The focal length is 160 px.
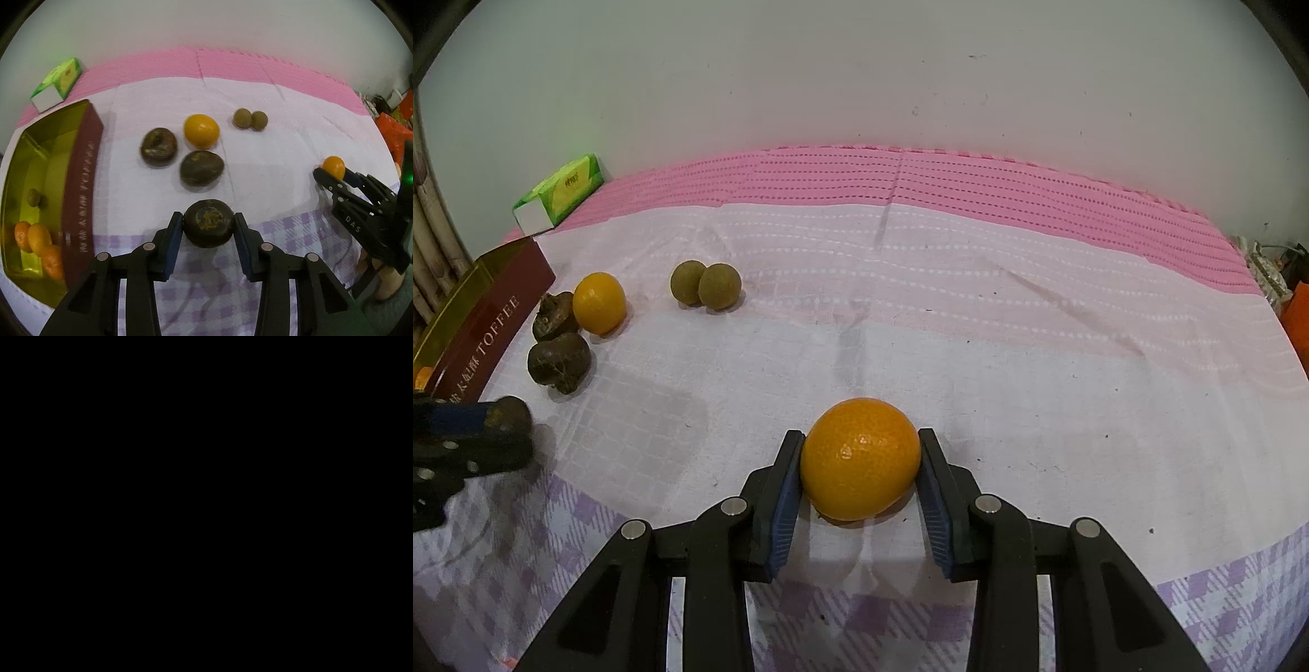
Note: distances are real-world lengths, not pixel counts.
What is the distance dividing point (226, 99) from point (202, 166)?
13.8 centimetres

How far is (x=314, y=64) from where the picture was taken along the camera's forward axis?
0.322 metres

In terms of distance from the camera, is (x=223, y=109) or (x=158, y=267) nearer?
(x=158, y=267)

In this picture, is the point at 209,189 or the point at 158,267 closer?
the point at 158,267

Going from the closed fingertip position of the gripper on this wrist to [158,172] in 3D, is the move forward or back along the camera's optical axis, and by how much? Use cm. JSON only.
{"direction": "forward", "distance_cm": 3.1}

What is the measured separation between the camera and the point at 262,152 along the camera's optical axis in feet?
0.603

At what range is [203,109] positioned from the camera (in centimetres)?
20.6

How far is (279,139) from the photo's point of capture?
0.196m

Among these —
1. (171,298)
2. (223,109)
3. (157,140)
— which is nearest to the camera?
(171,298)

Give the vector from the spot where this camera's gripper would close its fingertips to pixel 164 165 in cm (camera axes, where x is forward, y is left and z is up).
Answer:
(3.2, 4.5, 4.5)

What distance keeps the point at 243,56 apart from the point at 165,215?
1.258 feet

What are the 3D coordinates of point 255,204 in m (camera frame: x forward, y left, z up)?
(0.156, -0.050, -0.030)

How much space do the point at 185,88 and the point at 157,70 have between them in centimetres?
9.0

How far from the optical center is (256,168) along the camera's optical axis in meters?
0.174

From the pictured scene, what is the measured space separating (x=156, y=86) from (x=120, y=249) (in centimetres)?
23.8

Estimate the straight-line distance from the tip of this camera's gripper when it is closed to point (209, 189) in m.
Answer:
0.035

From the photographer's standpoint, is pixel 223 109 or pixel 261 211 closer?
pixel 261 211

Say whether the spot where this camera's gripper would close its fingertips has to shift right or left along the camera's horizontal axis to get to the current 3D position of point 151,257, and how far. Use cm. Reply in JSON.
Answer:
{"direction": "left", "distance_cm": 2.8}

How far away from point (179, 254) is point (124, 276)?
2.83 inches

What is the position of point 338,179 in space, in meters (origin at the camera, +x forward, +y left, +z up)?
(0.141, -0.157, -0.006)

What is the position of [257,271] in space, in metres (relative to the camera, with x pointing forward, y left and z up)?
(0.061, -0.024, -0.045)

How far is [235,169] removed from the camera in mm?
171

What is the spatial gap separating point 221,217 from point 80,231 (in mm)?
128

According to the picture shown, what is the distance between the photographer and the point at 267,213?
0.499 feet

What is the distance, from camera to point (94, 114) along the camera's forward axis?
0.494 feet

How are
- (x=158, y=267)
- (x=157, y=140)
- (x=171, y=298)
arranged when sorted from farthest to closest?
1. (x=157, y=140)
2. (x=171, y=298)
3. (x=158, y=267)

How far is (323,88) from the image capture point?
30.6cm
